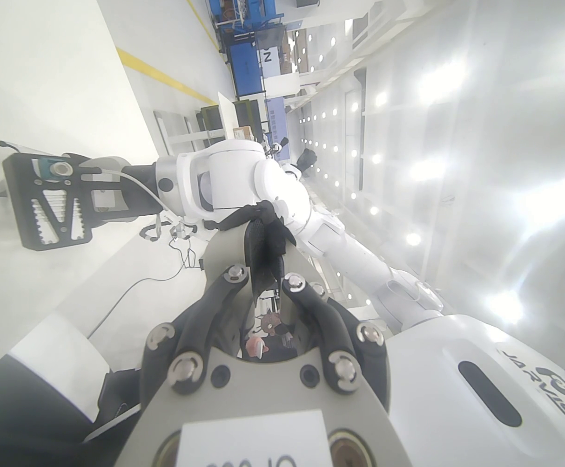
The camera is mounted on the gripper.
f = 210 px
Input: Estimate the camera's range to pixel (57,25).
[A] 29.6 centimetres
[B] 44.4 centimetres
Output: A
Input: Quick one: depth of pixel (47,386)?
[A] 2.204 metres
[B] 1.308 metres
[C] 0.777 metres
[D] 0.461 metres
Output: D
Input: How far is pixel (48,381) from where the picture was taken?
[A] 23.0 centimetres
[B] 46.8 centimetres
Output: B
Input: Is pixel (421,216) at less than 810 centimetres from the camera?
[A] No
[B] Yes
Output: B
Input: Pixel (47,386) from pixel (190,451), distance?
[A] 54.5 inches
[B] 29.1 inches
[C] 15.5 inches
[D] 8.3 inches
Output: B
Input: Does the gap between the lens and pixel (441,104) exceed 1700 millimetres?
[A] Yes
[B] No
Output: A
